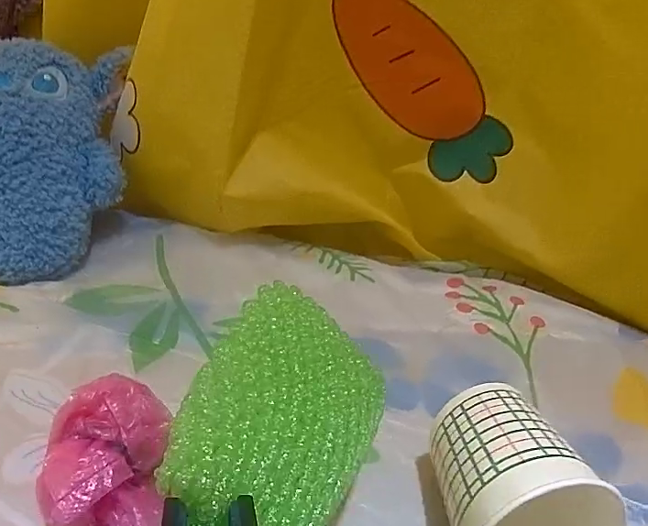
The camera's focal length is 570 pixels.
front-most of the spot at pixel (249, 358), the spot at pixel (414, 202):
The spot at pixel (249, 358).
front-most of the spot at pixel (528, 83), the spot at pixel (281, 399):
The spot at pixel (281, 399).
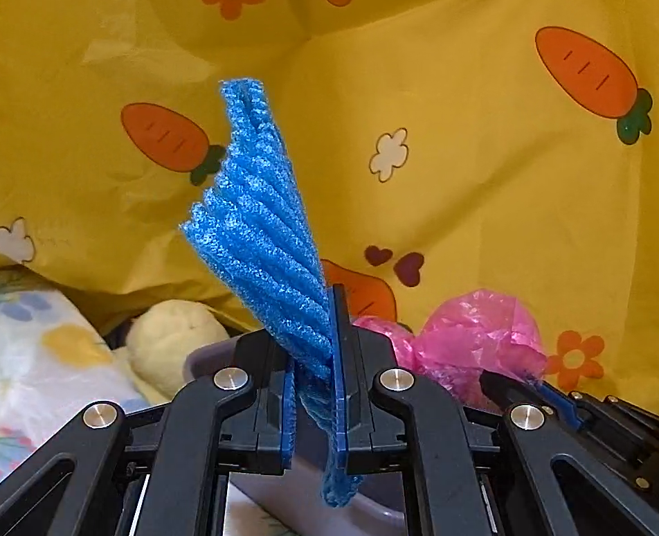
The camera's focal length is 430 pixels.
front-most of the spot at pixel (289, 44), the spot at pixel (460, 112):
The spot at pixel (460, 112).
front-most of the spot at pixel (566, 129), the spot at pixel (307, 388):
The spot at pixel (307, 388).
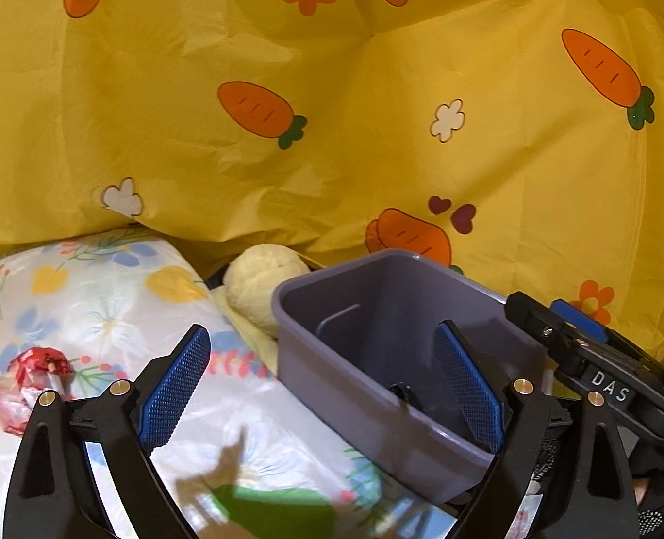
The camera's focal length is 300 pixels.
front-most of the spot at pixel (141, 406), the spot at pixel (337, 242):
The spot at pixel (141, 406).
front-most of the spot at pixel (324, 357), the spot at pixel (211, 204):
The spot at pixel (324, 357).
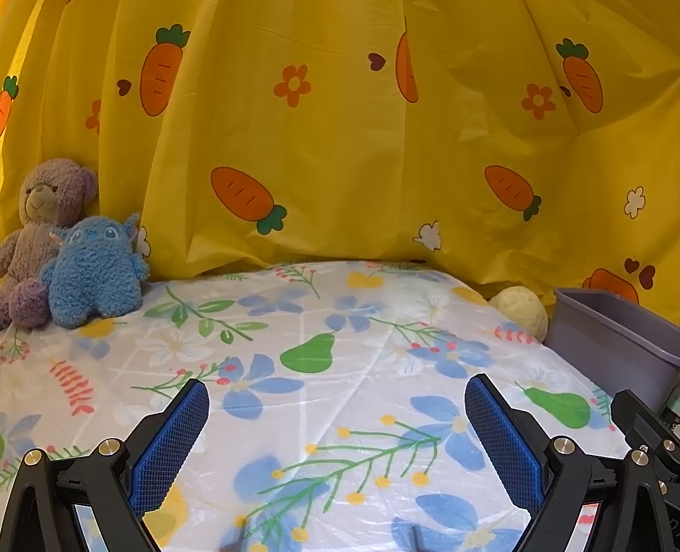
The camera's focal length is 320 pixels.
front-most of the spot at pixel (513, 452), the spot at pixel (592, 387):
The spot at pixel (513, 452).
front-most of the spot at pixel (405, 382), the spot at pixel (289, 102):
The spot at pixel (405, 382).
